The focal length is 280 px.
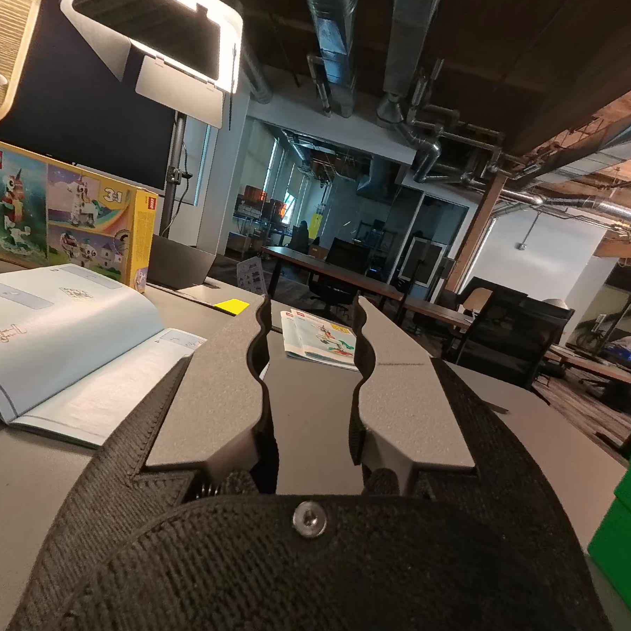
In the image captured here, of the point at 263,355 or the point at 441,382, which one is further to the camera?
the point at 263,355

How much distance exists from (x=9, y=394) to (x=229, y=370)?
17.5cm

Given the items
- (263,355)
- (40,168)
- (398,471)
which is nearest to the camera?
(398,471)

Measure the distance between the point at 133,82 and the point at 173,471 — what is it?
0.846m

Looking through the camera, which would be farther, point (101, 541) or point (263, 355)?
point (263, 355)

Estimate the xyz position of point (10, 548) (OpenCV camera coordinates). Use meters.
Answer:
(-0.126, 0.097, 0.113)

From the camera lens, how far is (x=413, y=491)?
2.53 inches

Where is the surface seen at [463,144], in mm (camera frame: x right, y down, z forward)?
(2351, -2714, 4611)

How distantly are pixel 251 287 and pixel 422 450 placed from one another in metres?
2.530

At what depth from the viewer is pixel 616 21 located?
2.493 meters

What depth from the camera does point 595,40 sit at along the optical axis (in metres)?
2.720

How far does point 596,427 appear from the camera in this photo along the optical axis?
2997mm

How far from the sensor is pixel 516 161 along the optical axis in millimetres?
4168

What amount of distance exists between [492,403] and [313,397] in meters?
0.322

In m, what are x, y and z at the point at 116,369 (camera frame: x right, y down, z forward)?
(-0.166, 0.046, 0.232)

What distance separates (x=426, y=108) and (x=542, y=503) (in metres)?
5.049

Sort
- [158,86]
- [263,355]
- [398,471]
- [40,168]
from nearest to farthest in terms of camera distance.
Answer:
[398,471]
[263,355]
[40,168]
[158,86]

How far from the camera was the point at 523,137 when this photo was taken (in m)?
3.776

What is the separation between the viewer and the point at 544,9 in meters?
2.598

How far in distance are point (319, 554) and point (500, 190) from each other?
5.506 m

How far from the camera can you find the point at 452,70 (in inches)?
134.13

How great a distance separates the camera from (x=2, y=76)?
13.89 inches
